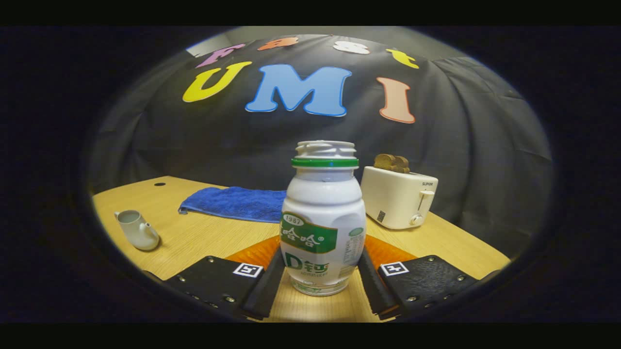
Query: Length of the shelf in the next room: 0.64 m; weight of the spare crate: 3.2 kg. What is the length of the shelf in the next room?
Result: The shelf in the next room is 0.64 m long.
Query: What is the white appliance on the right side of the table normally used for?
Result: It is normally used for toasting slices of bread.
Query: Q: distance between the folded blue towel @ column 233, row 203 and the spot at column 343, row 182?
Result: 31.3 centimetres.
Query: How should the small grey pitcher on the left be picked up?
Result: Gently, keeping it upright.
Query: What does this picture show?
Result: A gripper's fingers are around a white bottle with a green label on a wooden table, with a blue towel, a small grey pitcher and a toaster behind it and colourful letters on a dark backdrop.
